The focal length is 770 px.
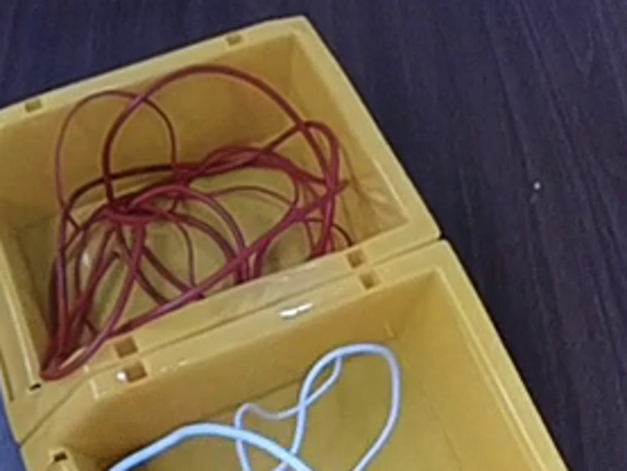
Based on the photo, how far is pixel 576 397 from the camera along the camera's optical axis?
34.4 cm

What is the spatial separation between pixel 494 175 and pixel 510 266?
0.052 m

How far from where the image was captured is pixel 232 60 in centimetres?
31.7

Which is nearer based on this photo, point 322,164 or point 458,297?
point 458,297

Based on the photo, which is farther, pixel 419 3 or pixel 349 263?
pixel 419 3

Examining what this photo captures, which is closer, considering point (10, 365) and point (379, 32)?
point (10, 365)

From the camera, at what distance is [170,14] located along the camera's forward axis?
1.398 feet

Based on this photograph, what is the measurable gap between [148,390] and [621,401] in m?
0.226

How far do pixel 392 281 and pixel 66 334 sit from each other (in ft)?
0.489

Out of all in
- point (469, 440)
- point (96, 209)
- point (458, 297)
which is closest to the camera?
point (458, 297)

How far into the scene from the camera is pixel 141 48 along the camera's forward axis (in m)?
0.413

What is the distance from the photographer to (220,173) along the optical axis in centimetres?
36.9

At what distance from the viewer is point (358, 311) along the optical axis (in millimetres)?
279

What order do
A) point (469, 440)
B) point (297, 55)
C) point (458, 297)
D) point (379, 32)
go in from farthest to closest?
point (379, 32) > point (297, 55) > point (469, 440) > point (458, 297)

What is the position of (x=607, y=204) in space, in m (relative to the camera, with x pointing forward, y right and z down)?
(0.395, 0.158, -0.019)

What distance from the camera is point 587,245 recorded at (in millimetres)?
382

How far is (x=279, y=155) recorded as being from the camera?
370 millimetres

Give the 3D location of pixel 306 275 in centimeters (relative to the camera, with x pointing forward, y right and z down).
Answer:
(27.3, -0.2, 1.4)

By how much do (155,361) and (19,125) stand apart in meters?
0.118

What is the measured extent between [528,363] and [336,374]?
0.308ft

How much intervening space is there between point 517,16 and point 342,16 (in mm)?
109

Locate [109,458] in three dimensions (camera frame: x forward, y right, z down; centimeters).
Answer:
(29.5, -8.3, 9.0)

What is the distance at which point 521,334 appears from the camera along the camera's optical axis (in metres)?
0.356
